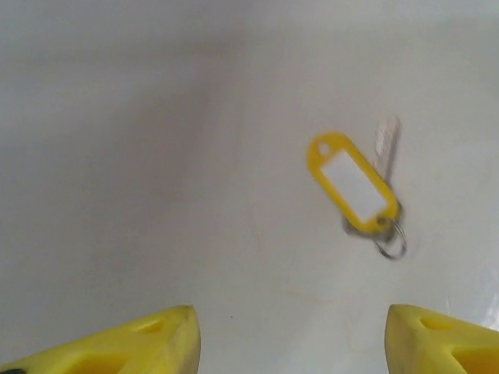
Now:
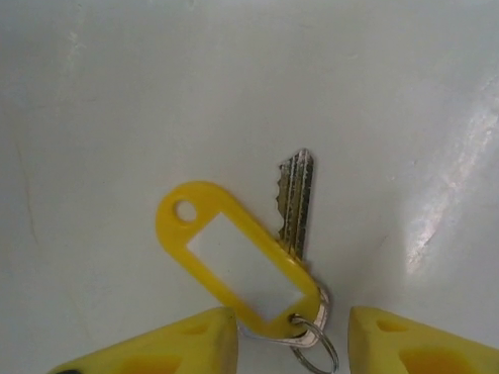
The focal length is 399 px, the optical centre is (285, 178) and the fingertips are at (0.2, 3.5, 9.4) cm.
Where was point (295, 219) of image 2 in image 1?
[386, 157]
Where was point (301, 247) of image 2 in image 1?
[388, 174]
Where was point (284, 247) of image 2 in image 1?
[378, 173]
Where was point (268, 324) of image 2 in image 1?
[364, 222]
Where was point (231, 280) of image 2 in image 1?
[344, 192]
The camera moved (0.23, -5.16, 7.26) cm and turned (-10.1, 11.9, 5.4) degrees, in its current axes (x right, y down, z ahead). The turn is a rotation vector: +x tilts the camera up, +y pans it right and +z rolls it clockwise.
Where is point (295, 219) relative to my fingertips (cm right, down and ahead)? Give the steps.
In image 1: (386, 157)
Lens distortion: small
With the camera's turn undone = (386, 157) rotated by (10.1, -11.9, -5.4) degrees = (297, 81)
Shift in y = 81 - 219 = -138 px
Pixels from centre = 81 - 178 = -97 px
Depth = (focal length * move down - pixels from centre * move ahead) / shift = (399 * (-5.16) - (-97) * 7.26) / (-138) = (-2058.84 - (-704.22)) / (-138) = -1354.62 / (-138) = 9.8 cm
Right of the camera = (x - centre x) * depth / focal length = (295 - 285) * 9.8 / 399 = 0.2 cm
Down from the camera = (y - centre y) * depth / focal length = (219 - 178) * 9.8 / 399 = 1.0 cm
Offset = (right, down, depth) - fingertips = (0.2, 1.0, 9.8) - (0.2, 3.5, 9.4) = (0.0, -2.5, 0.4) cm
Between the fingers? no
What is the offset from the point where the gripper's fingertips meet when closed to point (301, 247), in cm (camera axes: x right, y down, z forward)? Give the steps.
In image 1: (388, 174)
Lens distortion: small
With the camera's turn undone = (388, 174) rotated by (10.1, -11.9, -5.4) degrees = (300, 98)
Shift in y = 98 - 247 = -149 px
Pixels from centre = 98 - 178 = -80 px
Depth = (focal length * move down - pixels from centre * move ahead) / shift = (399 * (-5.16) - (-80) * 7.26) / (-149) = (-2058.84 - (-580.8)) / (-149) = -1478.04 / (-149) = 9.9 cm
Right of the camera = (x - centre x) * depth / focal length = (301 - 285) * 9.9 / 399 = 0.4 cm
Down from the camera = (y - centre y) * depth / focal length = (247 - 178) * 9.9 / 399 = 1.7 cm
Offset = (right, down, depth) - fingertips = (0.4, 1.7, 9.9) - (0.2, 3.5, 9.4) = (0.2, -1.8, 0.5) cm
Between the fingers? maybe
